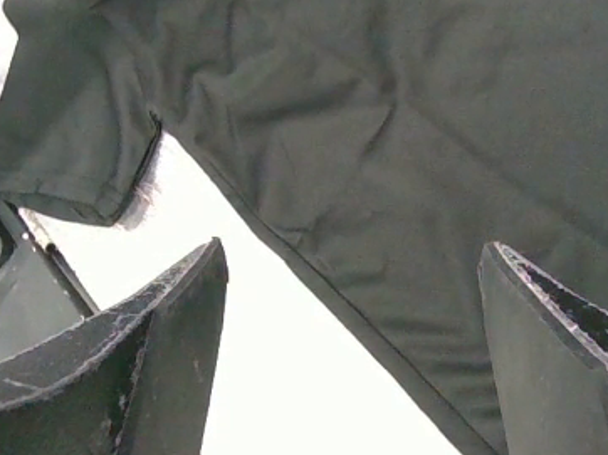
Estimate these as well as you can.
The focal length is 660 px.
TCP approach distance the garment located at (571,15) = 17.1 centimeters
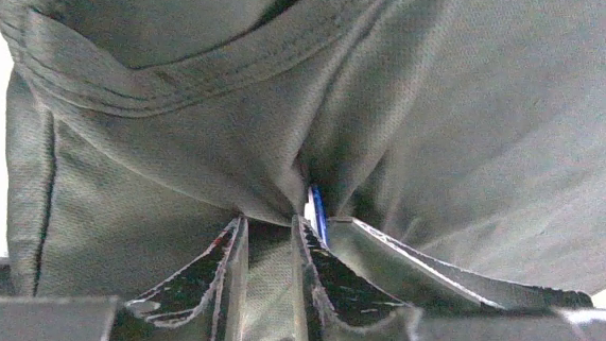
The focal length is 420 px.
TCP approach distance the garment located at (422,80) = 4.1 centimeters
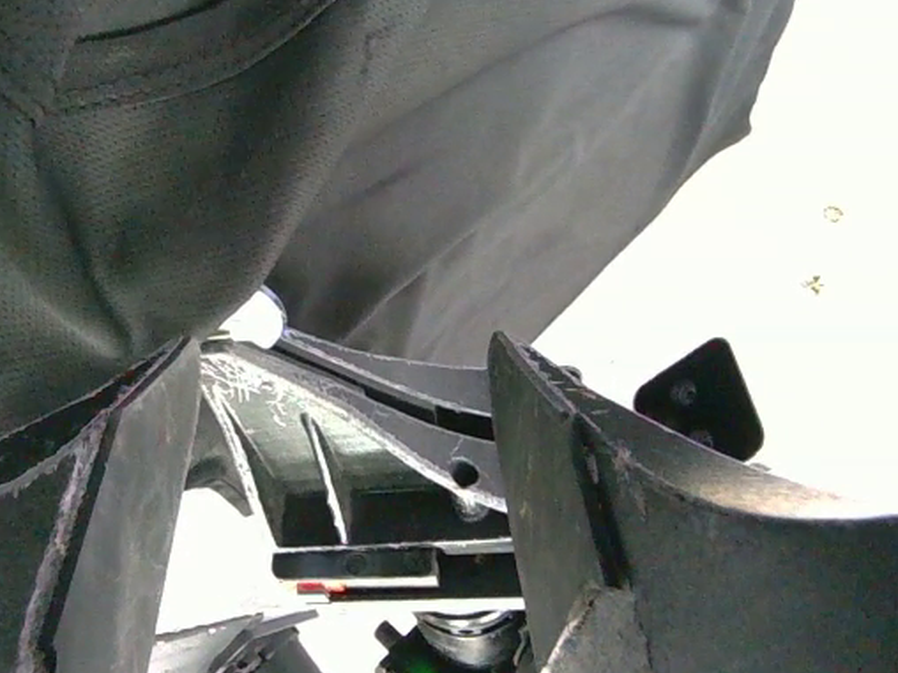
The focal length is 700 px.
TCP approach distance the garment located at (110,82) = 2.4 centimeters
